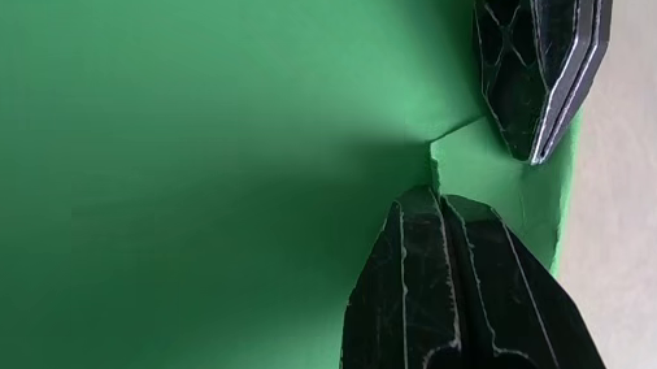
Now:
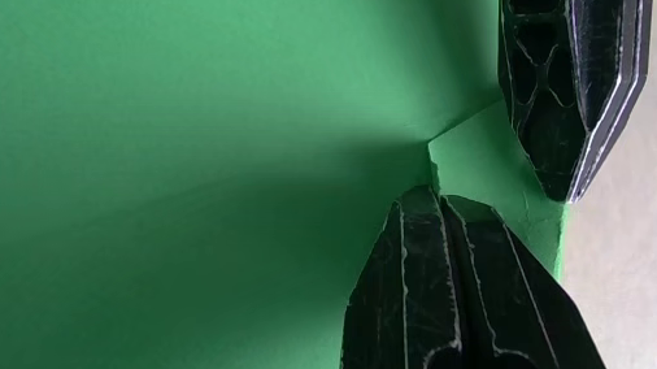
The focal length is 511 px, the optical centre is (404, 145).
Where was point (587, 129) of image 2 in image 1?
moved
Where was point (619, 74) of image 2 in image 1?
moved
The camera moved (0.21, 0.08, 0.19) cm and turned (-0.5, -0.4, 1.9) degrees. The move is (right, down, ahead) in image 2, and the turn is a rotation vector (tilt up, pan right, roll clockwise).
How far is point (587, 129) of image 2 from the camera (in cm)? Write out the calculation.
Match in image 1: it moved, so can't triangulate
Depth by eye ≈ 9.7 cm
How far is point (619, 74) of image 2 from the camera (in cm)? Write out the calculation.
Match in image 1: it moved, so can't triangulate
Depth by eye ≈ 9.3 cm
